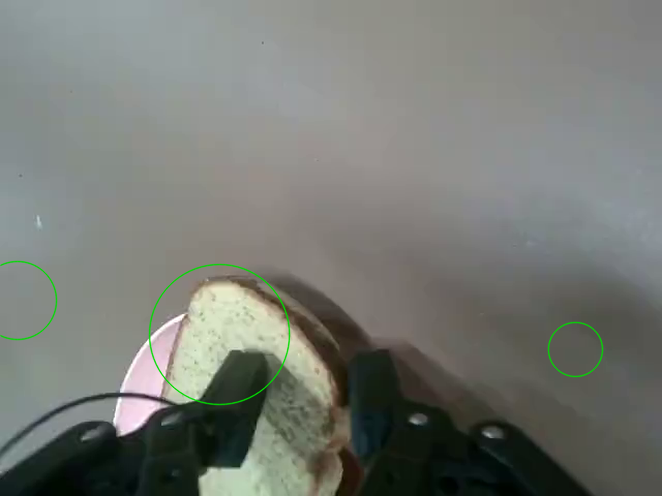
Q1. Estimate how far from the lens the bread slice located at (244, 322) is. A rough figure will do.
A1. 18 centimeters

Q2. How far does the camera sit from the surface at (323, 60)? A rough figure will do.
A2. 23 centimeters

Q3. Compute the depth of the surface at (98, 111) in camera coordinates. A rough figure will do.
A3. 34 centimeters

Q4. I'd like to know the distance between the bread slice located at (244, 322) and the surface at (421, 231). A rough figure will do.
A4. 9 centimeters

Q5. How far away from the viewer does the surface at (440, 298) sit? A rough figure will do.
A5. 19 centimeters

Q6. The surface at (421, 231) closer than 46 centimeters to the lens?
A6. yes

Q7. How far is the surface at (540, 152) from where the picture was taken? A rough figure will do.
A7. 17 centimeters

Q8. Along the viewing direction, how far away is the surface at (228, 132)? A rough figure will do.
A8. 26 centimeters

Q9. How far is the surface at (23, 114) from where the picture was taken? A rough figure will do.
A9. 41 centimeters

